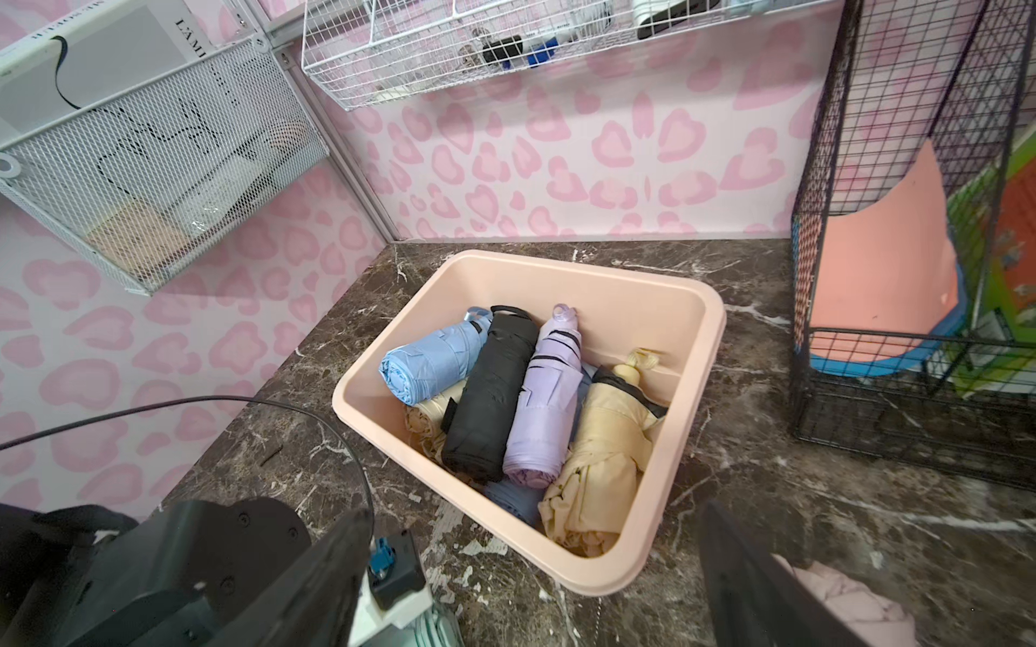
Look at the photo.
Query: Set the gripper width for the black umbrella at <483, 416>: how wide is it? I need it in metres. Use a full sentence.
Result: For the black umbrella at <483, 416>, the width is 0.05 metres.
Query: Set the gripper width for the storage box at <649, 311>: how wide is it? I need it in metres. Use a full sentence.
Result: For the storage box at <649, 311>, the width is 0.22 metres.
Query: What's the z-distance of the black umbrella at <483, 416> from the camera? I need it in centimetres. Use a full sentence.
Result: The distance from the camera to the black umbrella at <483, 416> is 33 centimetres.
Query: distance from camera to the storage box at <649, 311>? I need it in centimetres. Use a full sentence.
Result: From where the picture was taken, the storage box at <649, 311> is about 32 centimetres away.
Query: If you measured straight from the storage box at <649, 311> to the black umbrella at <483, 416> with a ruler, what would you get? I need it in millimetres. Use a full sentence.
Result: Going straight from the storage box at <649, 311> to the black umbrella at <483, 416> covers 172 millimetres.
